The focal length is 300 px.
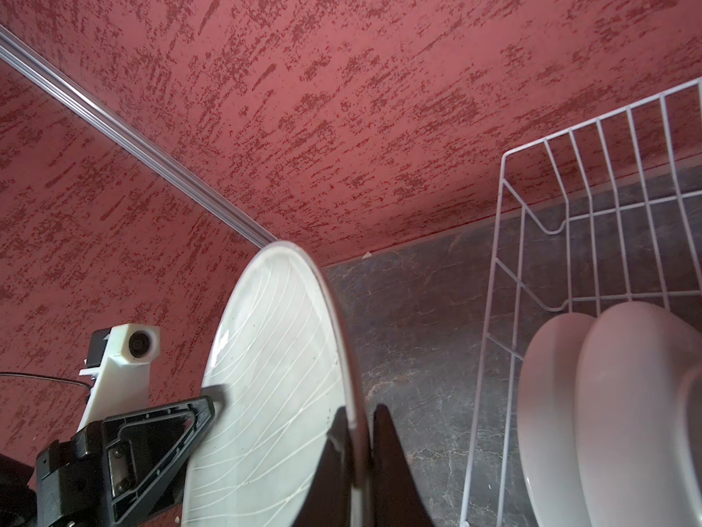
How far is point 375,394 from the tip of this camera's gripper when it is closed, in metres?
0.411

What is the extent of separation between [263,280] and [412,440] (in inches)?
13.08

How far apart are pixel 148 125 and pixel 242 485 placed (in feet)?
2.136

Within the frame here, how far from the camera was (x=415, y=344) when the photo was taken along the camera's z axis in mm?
475

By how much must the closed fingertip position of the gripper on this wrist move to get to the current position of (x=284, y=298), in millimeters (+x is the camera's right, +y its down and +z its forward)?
(-39, -31, 68)

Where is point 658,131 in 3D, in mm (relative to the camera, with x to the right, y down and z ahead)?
(363, -145, 336)

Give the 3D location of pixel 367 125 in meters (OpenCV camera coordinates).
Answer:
(0.025, -0.194, 0.442)

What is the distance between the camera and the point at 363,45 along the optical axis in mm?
354

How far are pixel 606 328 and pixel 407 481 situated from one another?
0.605 ft

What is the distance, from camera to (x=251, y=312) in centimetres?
19.6

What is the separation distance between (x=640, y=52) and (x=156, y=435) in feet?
1.802

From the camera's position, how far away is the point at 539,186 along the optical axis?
0.450 meters

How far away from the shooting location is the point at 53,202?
20.92 inches

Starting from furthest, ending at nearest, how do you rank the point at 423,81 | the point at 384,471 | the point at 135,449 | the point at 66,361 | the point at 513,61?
the point at 66,361 → the point at 423,81 → the point at 513,61 → the point at 135,449 → the point at 384,471

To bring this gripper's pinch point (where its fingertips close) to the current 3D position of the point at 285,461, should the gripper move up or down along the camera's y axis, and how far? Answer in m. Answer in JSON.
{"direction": "down", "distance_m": 0.039}

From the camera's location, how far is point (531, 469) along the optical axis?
17.5 centimetres

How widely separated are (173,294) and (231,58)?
44.7 cm

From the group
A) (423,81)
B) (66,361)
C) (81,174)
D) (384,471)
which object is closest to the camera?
(384,471)

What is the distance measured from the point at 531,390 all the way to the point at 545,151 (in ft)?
1.115

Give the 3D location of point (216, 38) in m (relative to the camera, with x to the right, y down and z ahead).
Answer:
(-0.182, -0.286, 0.402)

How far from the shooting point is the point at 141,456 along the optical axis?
21.1cm

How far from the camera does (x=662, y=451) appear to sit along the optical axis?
0.144 metres

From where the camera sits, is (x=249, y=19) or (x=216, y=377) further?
(x=249, y=19)

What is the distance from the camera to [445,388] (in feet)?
1.329

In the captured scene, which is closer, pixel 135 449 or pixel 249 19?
pixel 135 449

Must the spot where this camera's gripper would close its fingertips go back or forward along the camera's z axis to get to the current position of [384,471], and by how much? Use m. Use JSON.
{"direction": "back", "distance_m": 0.027}

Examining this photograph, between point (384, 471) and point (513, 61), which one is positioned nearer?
point (384, 471)
